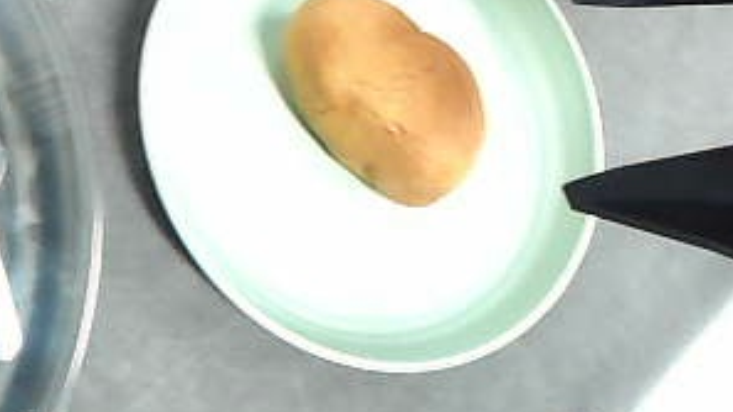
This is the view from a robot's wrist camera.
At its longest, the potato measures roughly 0.09 m.
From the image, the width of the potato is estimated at 0.06 m.
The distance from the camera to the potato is 0.42 m.
